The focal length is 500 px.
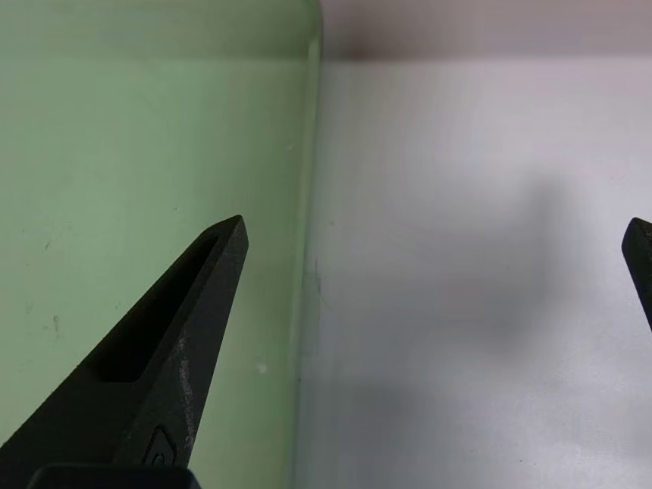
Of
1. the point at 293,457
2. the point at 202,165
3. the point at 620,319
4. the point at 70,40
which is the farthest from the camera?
the point at 70,40

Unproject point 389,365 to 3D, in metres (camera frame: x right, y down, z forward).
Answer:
(0.024, 0.045, 0.181)

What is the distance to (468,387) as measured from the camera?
6.81 inches

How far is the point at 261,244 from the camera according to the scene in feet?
0.651

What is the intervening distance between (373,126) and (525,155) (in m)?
0.059

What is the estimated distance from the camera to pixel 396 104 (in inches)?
7.58

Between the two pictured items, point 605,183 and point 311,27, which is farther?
point 311,27

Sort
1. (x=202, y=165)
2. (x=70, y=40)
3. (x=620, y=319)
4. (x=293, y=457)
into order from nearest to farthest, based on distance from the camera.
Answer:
(x=620, y=319), (x=293, y=457), (x=202, y=165), (x=70, y=40)

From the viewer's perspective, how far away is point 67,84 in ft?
0.749

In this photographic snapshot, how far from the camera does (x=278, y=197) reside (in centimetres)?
19.9

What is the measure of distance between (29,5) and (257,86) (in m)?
0.114

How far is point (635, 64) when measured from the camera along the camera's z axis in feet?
0.563

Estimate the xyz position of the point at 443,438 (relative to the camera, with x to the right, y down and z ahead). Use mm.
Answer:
(43, 70, 173)

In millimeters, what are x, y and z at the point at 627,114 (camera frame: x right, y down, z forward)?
(111, -48, 170)

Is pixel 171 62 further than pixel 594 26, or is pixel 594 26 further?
pixel 171 62

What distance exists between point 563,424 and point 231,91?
0.181m

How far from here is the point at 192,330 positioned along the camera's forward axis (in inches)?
3.80

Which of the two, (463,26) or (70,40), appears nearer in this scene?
(463,26)

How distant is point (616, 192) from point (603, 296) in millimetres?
38

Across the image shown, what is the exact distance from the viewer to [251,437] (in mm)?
191

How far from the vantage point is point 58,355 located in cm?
21.5

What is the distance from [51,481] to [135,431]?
0.039 ft
